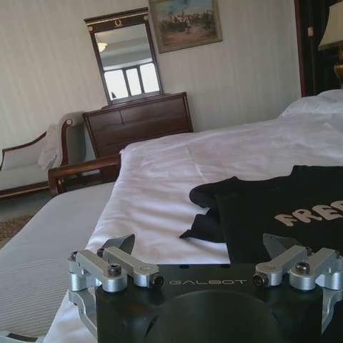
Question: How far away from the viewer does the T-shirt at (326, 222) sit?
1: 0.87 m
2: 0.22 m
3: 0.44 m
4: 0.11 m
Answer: 3

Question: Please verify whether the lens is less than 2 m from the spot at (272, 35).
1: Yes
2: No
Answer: 2

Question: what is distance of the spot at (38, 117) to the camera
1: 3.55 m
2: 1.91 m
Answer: 1

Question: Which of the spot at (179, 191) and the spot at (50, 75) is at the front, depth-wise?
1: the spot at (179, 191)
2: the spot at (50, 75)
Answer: 1

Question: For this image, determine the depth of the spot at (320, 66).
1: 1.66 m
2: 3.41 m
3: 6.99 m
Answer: 2

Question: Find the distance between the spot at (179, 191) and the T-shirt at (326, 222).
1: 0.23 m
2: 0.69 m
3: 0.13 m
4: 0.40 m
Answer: 4

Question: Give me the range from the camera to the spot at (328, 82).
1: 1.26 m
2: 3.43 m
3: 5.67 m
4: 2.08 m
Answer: 2

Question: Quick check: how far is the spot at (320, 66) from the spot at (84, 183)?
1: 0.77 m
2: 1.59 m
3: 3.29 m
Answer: 3

